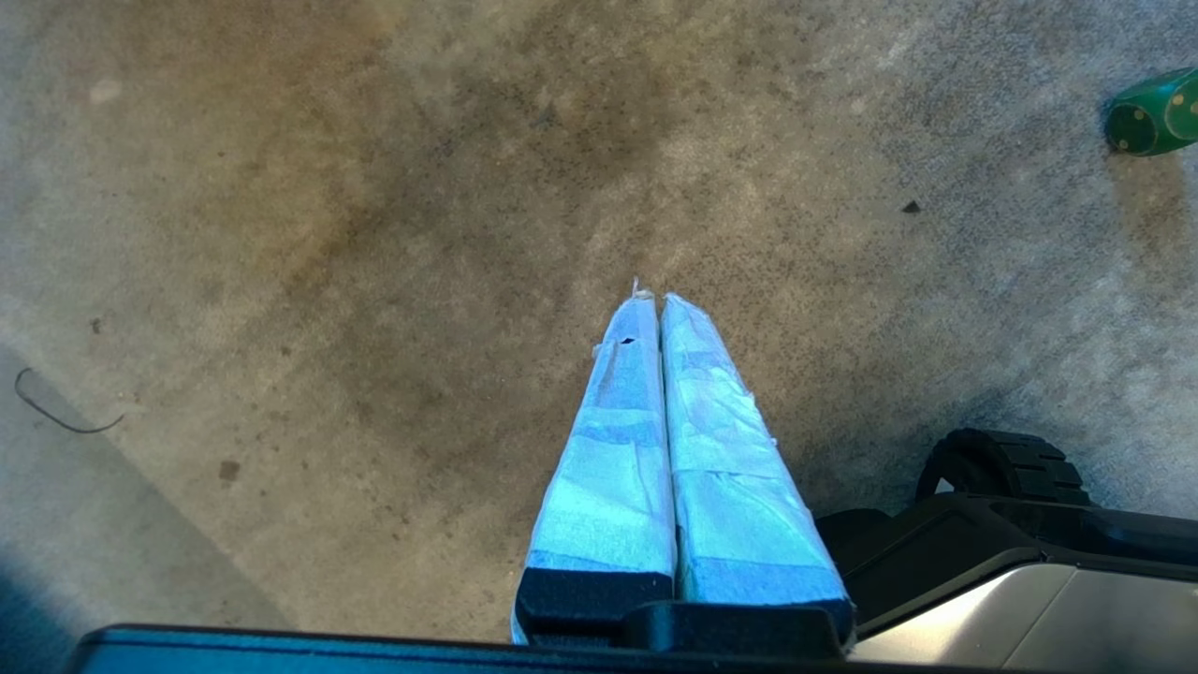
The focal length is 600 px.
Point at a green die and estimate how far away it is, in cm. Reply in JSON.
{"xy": [1152, 125], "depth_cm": 44.6}
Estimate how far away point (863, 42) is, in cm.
47.8
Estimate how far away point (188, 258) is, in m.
0.528
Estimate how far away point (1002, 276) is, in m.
0.519
